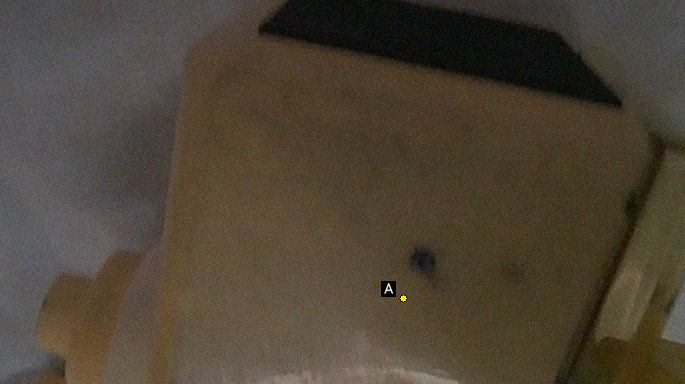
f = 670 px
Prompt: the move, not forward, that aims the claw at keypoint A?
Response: Right by 12 mm / up by 24 mm.

